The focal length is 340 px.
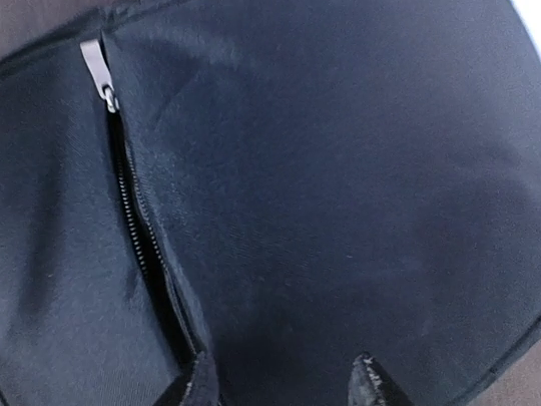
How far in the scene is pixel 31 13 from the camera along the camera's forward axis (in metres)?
0.220

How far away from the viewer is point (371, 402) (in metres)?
0.074

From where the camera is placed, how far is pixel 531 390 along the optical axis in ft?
0.887

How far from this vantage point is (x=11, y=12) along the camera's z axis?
216mm

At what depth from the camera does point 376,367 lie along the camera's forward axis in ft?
0.275

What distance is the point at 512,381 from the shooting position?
0.265 meters

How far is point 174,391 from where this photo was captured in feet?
0.241

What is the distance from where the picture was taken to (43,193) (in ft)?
0.386
